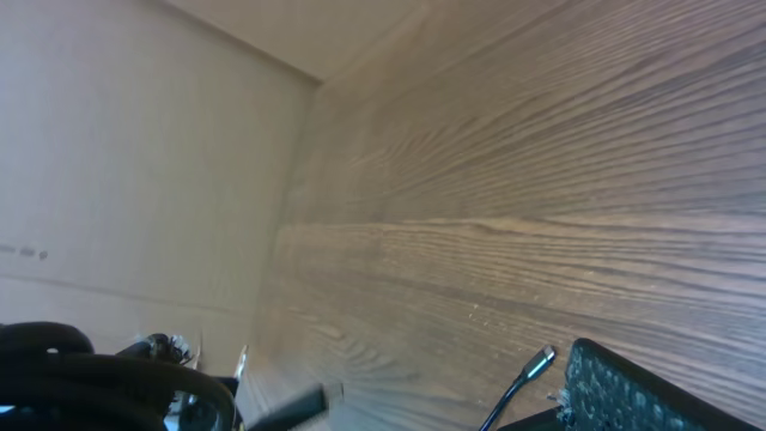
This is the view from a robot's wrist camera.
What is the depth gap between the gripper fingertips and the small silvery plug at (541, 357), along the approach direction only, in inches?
The small silvery plug at (541, 357) lies ahead of the gripper tips, along the gripper axis, by 5.9 in.
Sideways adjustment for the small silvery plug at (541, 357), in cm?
Compared with the fingertips, the small silvery plug at (541, 357) sits off to the side by 12.0 cm to the right.
